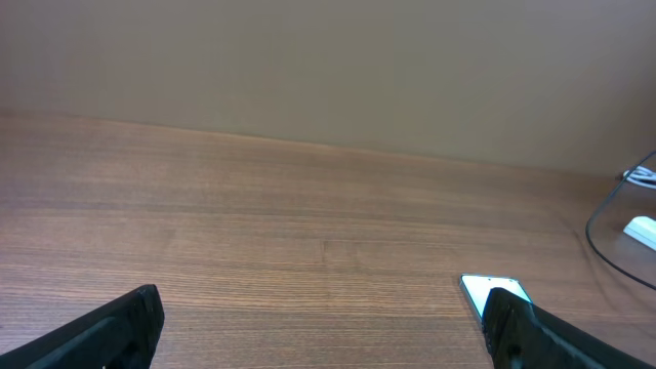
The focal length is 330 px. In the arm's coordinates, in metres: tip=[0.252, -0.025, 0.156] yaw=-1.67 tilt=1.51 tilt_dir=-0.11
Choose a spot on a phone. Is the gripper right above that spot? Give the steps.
Phone: pixel (477, 285)
Spot straight below the gripper: below the image
Error right in the image ≈ 0.189 m
Error up in the image ≈ 0.191 m
Image right, in the arm's axes = (cos(yaw), sin(yaw)) = (cos(-1.67), sin(-1.67)) = (-0.099, -0.995)
Image up, in the arm's axes = (-sin(yaw), cos(yaw)) = (0.995, -0.099)
Move = error right × image right + error up × image up = 0.189 × (-0.099, -0.995) + 0.191 × (0.995, -0.099) = (0.171, -0.207) m
Target = tip + move = (0.252, -0.025) + (0.171, -0.207) = (0.423, -0.232) m
Length of the move = √(0.171² + (-0.207)²) = 0.268 m
Lined up (within 0.02 m)? 0.268 ≥ 0.02, so no
